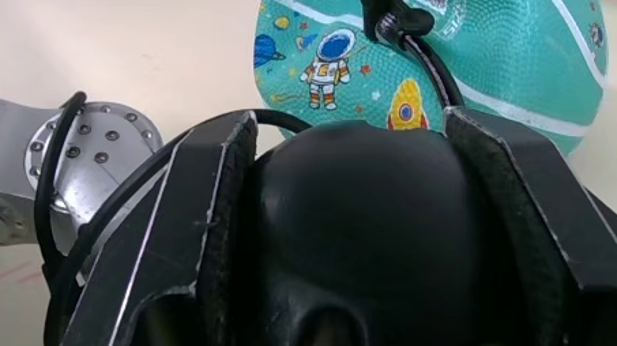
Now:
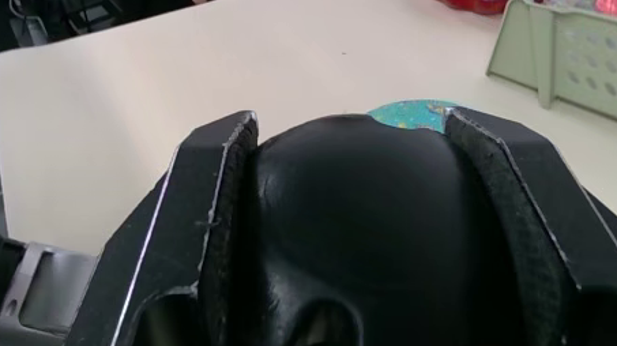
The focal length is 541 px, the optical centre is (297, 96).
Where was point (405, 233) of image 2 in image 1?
on the gripper
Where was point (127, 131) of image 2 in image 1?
[56, 35]
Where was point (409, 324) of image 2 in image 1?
on the gripper
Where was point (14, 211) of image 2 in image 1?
out of view
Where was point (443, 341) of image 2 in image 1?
on the gripper
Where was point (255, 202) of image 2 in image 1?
on the gripper
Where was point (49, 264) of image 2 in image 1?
out of view
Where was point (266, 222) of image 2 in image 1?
on the gripper
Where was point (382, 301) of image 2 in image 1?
on the gripper
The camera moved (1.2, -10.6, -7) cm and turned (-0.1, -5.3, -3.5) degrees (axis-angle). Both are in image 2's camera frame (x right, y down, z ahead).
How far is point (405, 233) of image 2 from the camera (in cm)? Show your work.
Same point in image 1: it moves with the camera, so can't triangulate
Estimated depth ≈ 6.8 cm
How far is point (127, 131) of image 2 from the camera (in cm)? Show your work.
Same point in image 1: (56, 35)
Lens distortion: small
Corrected for the turn = (56, 35) rotated by (0.1, 5.3, 3.5) degrees = (118, 24)
Disparity in y = 24 − 131 = -107 px
Pixels from centre = 24 − 96 = -72 px
Depth = (focal length × move down − pixels from centre × move ahead) / disparity = (541 × (-10.6) − (-72) × (-7)) / (-107) = (-5734.6 − 504) / (-107) = -6238.6 / (-107) = 58.3 cm
